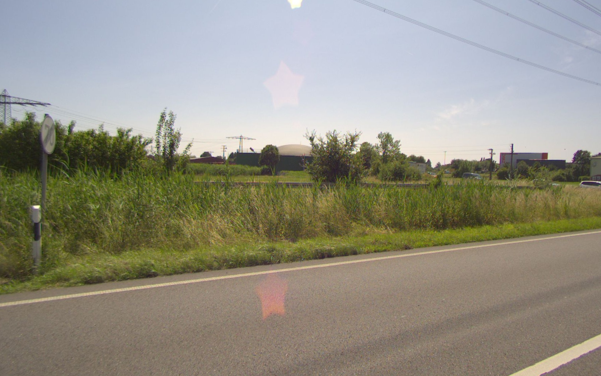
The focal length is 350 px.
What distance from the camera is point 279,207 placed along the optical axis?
9.88 m

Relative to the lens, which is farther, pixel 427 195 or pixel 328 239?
pixel 427 195

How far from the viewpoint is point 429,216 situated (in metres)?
11.7

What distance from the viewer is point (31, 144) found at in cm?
1259

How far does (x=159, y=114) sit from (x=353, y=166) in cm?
1088

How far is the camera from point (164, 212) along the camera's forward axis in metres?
8.41

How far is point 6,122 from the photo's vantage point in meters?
12.4

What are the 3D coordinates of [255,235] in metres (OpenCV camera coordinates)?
(-1.13, 1.13, 8.80)

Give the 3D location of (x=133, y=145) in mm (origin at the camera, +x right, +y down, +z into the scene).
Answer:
(-7042, -1727, 14714)

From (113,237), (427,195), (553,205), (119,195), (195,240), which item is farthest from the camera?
(553,205)

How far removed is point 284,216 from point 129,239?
12.3 ft

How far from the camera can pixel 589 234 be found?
36.3ft

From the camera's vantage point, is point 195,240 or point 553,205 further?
point 553,205

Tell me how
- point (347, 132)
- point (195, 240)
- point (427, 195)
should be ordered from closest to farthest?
1. point (195, 240)
2. point (427, 195)
3. point (347, 132)

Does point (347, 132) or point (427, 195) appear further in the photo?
point (347, 132)

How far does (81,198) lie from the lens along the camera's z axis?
7265mm

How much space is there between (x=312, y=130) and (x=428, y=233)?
39.1 ft

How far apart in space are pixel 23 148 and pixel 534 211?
20683 millimetres

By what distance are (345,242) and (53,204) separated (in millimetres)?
6261

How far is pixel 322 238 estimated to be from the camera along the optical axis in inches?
317

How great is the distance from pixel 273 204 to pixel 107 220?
404 centimetres

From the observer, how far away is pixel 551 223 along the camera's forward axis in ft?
41.5

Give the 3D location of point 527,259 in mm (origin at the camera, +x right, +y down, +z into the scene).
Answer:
(4480, 1357, 7138)
